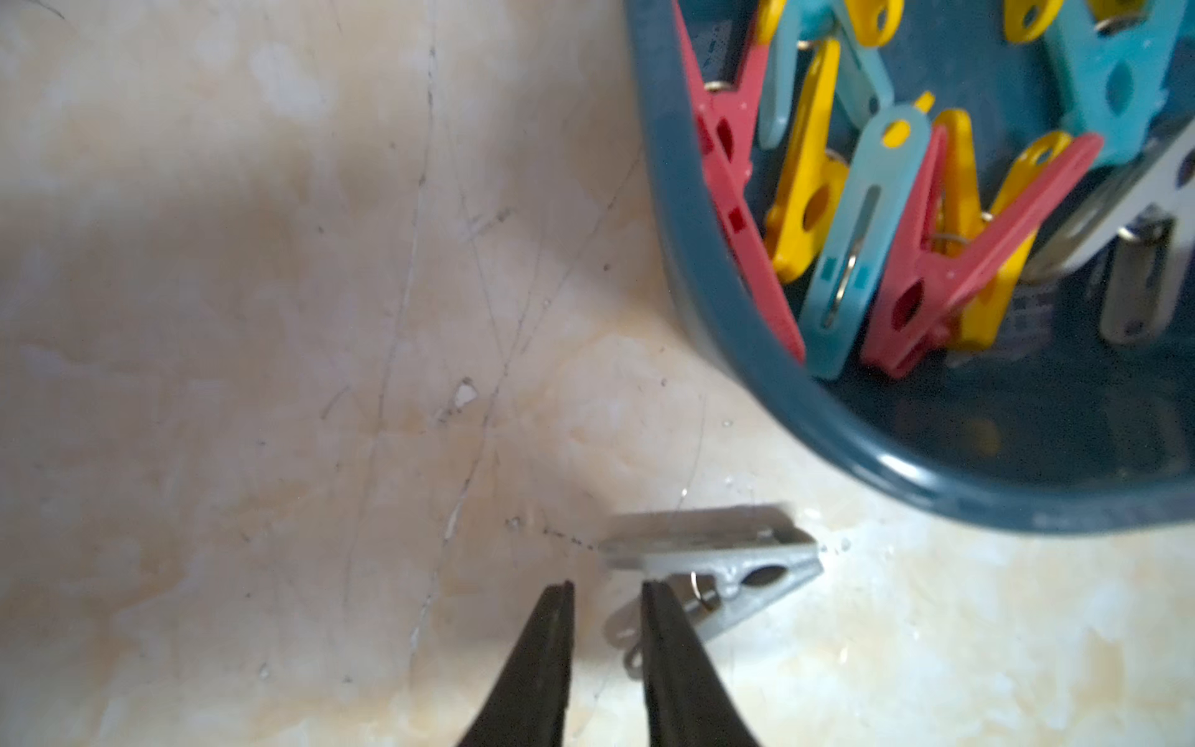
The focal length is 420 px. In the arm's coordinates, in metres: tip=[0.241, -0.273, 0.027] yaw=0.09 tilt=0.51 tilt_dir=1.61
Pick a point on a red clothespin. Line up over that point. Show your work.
Red clothespin: at (931, 284)
Where the gripper would land: (600, 571)
Gap right in the image ≈ 0.077 m
Gap up in the image ≈ 0.069 m
Image right, in the arm's axes = (cos(yaw), sin(yaw)) = (cos(0.09), sin(0.09)) = (0.996, 0.090)
Image up, in the arm's axes = (-sin(yaw), cos(yaw)) = (-0.090, 0.996)
Move = gap right × image right + gap up × image up = 0.077 × (0.996, 0.090) + 0.069 × (-0.090, 0.996) = (0.070, 0.076) m
Target = tip + move = (0.241, -0.273) + (0.070, 0.076) = (0.311, -0.197) m
Distance to move = √(0.070² + 0.076²) = 0.103 m
Lined up before the move (within 0.02 m)? 0.103 ≥ 0.02, so no
